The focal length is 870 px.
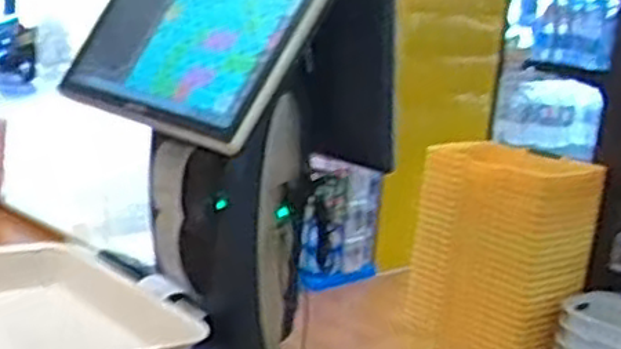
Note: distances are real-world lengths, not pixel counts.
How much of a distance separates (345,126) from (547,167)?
6.163 feet

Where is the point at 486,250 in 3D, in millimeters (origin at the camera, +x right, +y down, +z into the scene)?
(545, 238, 2735)

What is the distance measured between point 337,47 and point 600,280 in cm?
215.6

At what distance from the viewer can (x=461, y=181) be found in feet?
9.156

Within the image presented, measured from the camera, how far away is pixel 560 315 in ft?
8.508

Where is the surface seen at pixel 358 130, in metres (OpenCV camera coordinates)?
(0.050, -0.046, 0.937)

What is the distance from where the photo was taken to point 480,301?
274.7 cm

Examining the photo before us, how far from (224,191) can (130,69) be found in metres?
0.169

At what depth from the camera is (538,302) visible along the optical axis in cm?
262.4

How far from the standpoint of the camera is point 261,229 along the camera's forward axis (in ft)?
3.163

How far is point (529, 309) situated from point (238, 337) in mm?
1831

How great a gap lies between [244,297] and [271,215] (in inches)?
3.88

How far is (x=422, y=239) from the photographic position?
2.901 metres

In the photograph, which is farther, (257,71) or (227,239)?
(227,239)

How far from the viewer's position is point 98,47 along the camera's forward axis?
1034 millimetres

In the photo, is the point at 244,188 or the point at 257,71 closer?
the point at 257,71

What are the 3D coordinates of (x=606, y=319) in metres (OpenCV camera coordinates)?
(0.845, 0.417, 2.517)

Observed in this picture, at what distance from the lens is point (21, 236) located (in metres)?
1.674

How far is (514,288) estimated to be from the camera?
105.24 inches

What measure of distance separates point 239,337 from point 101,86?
322 mm
